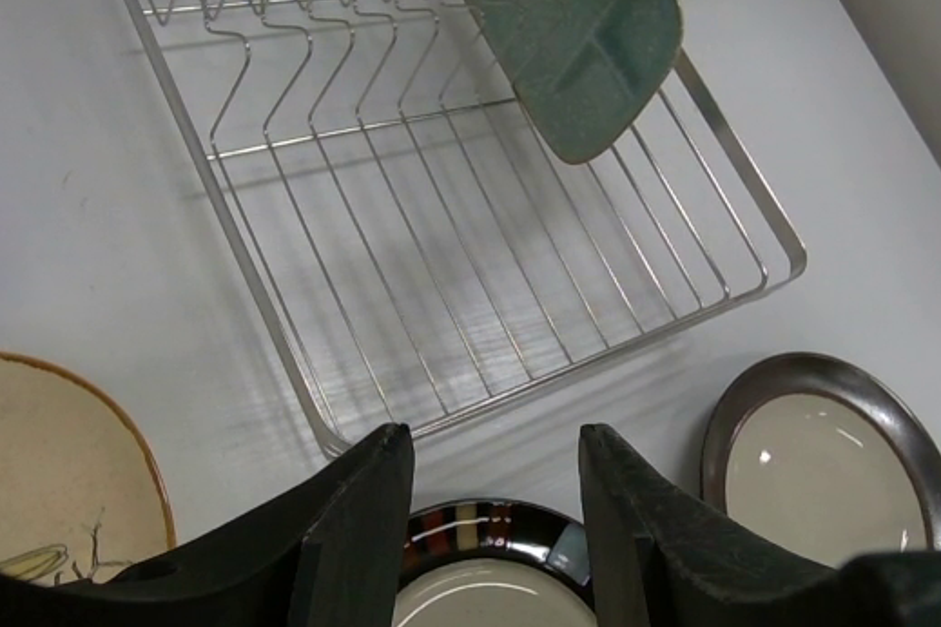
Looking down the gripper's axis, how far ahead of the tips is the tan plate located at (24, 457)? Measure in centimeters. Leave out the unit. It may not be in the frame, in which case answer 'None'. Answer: 9.2
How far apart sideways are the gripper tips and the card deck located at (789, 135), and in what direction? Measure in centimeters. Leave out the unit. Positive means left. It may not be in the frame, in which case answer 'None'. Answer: None
